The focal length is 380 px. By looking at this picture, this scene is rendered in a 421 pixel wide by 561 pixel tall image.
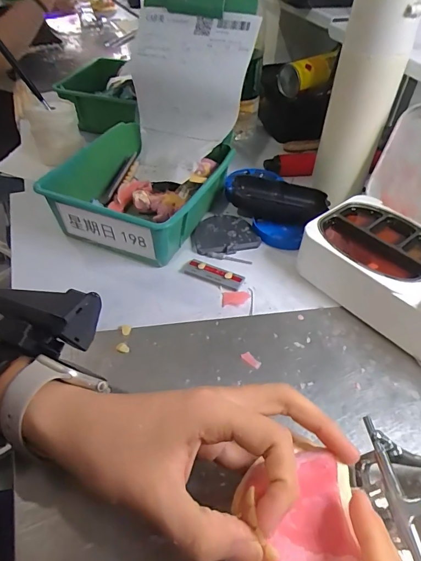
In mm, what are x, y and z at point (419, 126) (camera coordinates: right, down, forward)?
(211, -155, 383)

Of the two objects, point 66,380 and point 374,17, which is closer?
point 66,380

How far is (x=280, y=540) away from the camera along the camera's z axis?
0.598 feet

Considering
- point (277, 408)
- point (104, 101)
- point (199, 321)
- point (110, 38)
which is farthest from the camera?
point (110, 38)

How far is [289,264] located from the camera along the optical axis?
1.362 ft

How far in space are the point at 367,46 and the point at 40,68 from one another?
2.210 ft

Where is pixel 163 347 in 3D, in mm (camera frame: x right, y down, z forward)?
(-41, 59, 331)

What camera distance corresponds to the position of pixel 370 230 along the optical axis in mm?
380

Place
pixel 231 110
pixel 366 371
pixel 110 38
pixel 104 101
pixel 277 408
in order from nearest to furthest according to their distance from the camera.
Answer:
pixel 277 408
pixel 366 371
pixel 231 110
pixel 104 101
pixel 110 38

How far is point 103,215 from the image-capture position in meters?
0.369

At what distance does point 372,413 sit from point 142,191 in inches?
12.67

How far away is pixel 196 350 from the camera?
0.330 metres

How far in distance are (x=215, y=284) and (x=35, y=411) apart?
0.698 ft

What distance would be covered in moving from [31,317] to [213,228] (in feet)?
0.790

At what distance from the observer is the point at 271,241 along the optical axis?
433mm

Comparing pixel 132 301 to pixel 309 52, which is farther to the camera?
pixel 309 52

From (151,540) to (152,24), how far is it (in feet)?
1.620

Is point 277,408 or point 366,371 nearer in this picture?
point 277,408

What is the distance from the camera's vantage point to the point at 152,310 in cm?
35.8

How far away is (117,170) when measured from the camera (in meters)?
0.493

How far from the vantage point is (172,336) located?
34.0 cm

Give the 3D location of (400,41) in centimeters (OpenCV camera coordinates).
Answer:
(17.8, -22.3, 35.6)

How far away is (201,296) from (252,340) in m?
0.069
